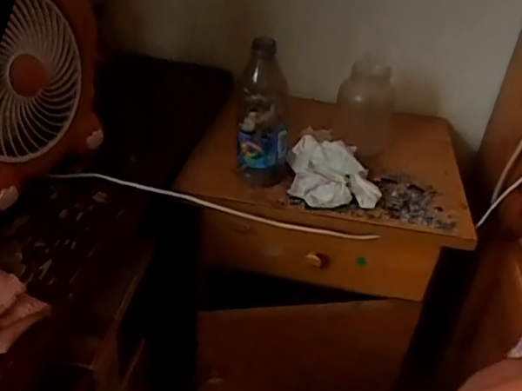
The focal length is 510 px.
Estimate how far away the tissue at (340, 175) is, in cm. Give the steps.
Edge pixels: (287, 193), (381, 193)
Real size ~ 12.4 cm
Size in pixels = 381 - 287 = 94 px
Distance from the camera = focal length * real size / size in pixels = 510 * 12.4 / 94 = 67.3 cm
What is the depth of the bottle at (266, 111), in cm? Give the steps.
Edge pixels: (263, 36), (262, 185)
Real size ~ 18.8 cm
Size in pixels = sqrt((263 - 262)**2 + (185 - 36)**2) = 149 px
Distance from the camera = focal length * real size / size in pixels = 510 * 18.8 / 149 = 64.3 cm
